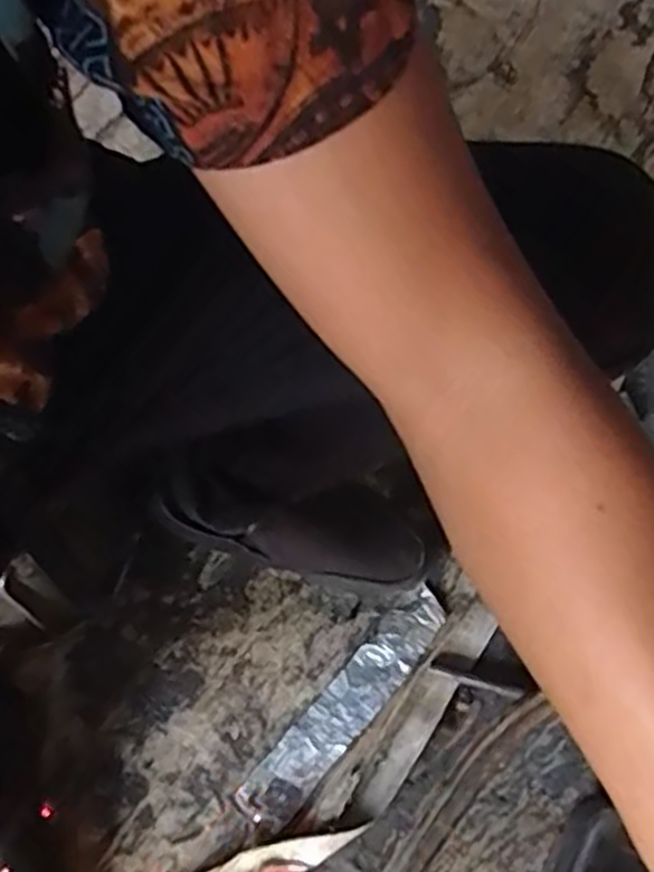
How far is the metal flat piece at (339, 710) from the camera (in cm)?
70.8
